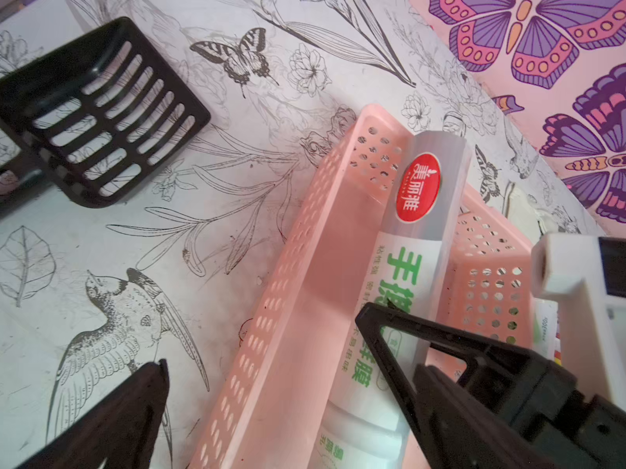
Query: State the distance between the gripper fingertips and the pink basket near (266, 416). No need to be exact. Spell it out.
Result: sixteen centimetres
